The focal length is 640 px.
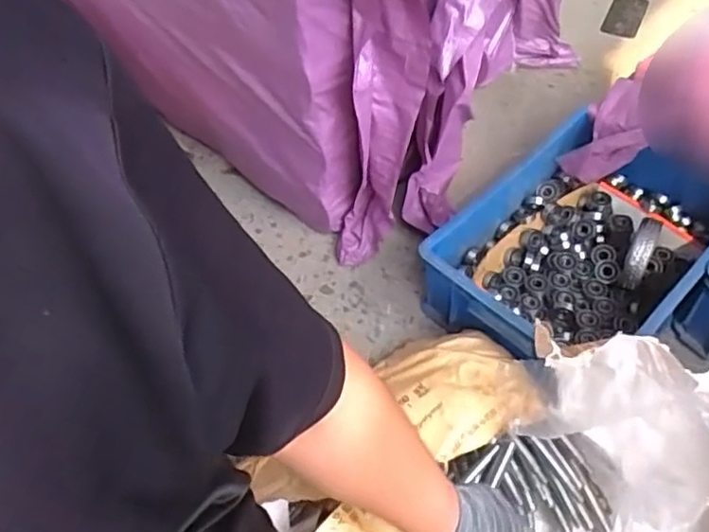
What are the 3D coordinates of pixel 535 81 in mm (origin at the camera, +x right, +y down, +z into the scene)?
(346, -352, 1215)

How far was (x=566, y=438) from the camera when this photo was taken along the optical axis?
740mm

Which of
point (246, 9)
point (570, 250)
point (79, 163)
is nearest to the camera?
point (79, 163)

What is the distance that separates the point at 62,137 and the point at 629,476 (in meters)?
0.720

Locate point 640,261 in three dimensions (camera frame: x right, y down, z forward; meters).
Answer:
(0.386, -0.006, 0.850)

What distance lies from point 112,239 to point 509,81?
1.148 meters

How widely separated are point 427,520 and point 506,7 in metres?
0.905

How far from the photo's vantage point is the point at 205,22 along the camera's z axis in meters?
0.875

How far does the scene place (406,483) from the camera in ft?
1.675

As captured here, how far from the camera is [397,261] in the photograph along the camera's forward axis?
100.3cm

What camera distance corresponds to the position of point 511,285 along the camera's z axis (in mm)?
935

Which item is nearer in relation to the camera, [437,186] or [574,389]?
[574,389]

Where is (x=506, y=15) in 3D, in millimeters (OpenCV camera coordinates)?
(269, -442, 1123)

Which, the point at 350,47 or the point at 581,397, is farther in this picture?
the point at 350,47

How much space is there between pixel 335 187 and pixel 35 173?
785 millimetres

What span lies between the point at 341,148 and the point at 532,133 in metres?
0.415

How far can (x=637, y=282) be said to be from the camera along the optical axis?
870 mm

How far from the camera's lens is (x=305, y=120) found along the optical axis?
0.863 metres

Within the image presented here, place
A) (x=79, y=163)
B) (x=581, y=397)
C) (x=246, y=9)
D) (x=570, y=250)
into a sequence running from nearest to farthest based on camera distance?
(x=79, y=163) → (x=581, y=397) → (x=246, y=9) → (x=570, y=250)

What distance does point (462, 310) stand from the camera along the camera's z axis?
0.852 meters

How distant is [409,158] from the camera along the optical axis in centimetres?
105.6

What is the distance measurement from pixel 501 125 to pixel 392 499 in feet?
2.705

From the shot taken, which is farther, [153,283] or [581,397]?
[581,397]
